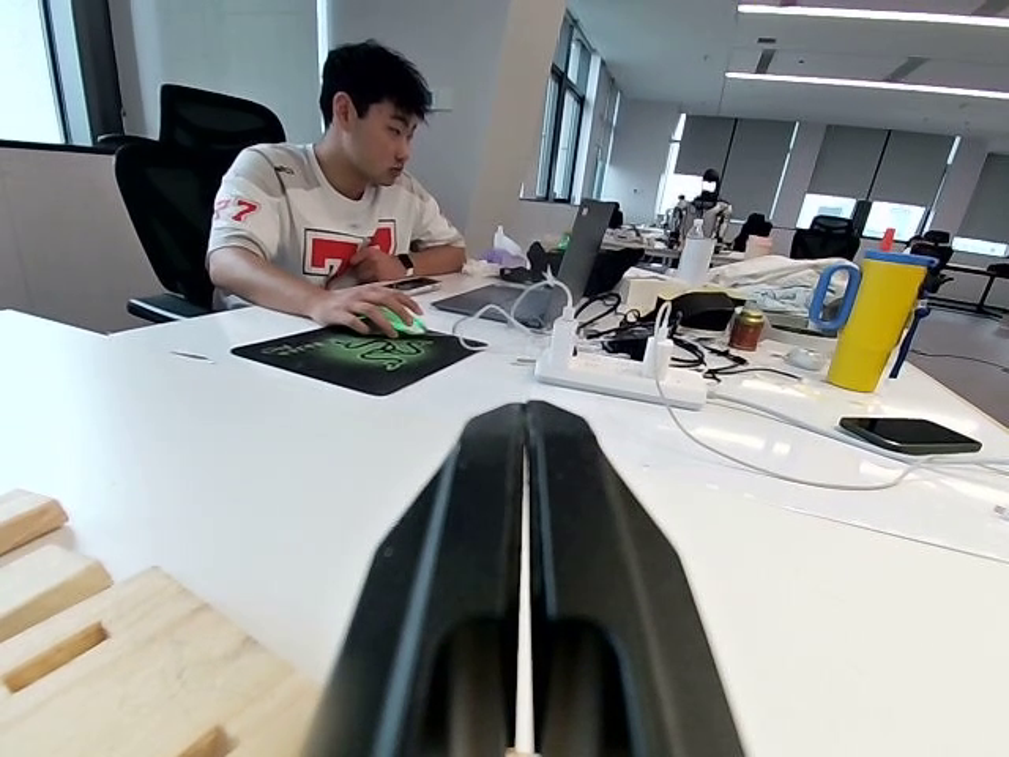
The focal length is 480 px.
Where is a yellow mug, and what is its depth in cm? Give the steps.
Pixel: (866, 324)
Opposite edges: (849, 389), (901, 254)
Size in the image = √((901 − 849)² + (389 − 254)²) = 145 px
True size ≈ 20.0 cm
Distance = focal length × true size ÷ size in the image = 480 × 20.0 ÷ 145 = 66.2 cm
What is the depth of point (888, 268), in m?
0.67
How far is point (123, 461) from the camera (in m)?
0.36
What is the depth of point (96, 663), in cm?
19.0
